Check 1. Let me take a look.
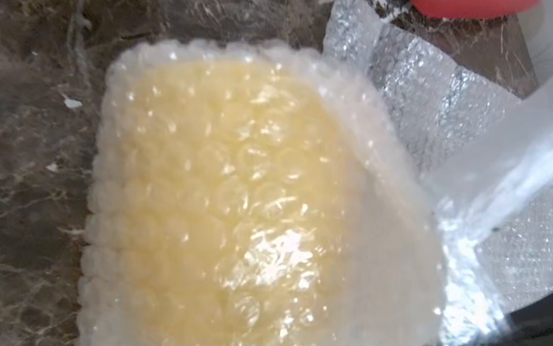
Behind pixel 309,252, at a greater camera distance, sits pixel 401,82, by 166 mm.
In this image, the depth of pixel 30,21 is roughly 204 mm.
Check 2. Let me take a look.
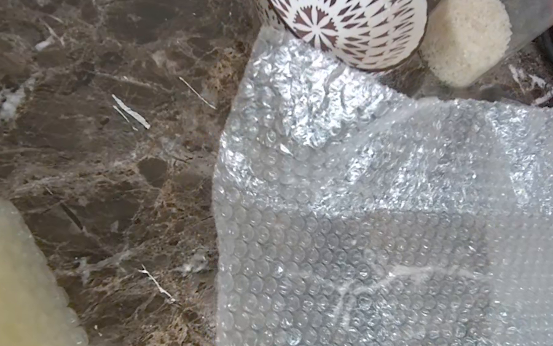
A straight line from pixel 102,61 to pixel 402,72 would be 215 mm long.
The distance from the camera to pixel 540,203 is 329 mm.
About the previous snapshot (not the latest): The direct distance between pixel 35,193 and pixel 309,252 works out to 127 mm.
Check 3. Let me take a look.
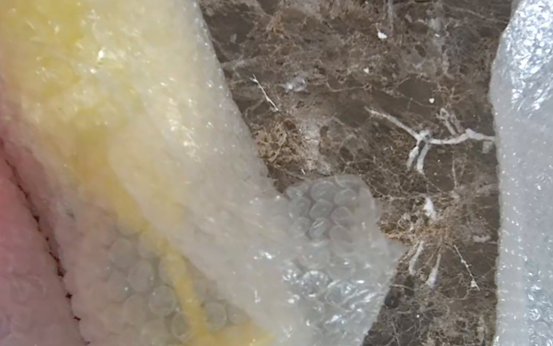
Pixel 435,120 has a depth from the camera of 305 mm.
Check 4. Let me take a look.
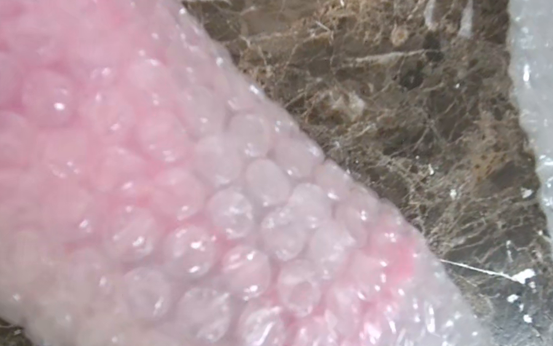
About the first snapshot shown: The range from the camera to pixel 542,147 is 95 mm.
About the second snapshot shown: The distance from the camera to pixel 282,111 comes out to 280 mm.
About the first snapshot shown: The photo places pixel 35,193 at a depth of 182 mm.
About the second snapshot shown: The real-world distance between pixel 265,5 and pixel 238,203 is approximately 104 mm.
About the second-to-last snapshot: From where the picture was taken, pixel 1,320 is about 131 mm away.
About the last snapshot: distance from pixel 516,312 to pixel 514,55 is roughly 101 mm
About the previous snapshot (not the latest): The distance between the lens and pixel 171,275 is 145 mm.
